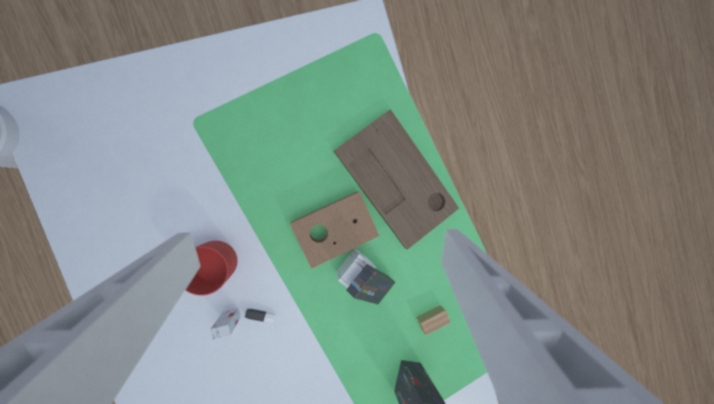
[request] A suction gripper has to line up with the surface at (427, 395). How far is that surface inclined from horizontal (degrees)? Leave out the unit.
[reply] 90
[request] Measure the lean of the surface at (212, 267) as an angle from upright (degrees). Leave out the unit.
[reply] 90
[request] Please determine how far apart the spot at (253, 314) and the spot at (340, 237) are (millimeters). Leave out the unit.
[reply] 181
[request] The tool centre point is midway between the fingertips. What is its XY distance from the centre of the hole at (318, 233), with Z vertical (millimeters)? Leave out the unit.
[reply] 48
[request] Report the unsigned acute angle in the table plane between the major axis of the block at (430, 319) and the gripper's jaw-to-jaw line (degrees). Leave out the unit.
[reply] 23
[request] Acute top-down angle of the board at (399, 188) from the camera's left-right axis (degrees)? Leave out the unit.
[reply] 53
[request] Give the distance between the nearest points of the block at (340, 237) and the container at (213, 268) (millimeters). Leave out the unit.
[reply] 96
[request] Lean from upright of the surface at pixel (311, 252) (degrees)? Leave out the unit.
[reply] 90
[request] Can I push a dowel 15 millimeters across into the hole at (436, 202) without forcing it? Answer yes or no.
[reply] Yes
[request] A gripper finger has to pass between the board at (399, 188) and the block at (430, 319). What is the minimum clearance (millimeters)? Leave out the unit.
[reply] 119
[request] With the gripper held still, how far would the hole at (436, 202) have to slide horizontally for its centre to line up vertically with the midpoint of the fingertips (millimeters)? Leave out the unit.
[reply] 200
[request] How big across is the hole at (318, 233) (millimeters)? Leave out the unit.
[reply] 28
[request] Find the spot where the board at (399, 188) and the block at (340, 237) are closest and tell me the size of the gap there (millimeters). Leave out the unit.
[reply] 7
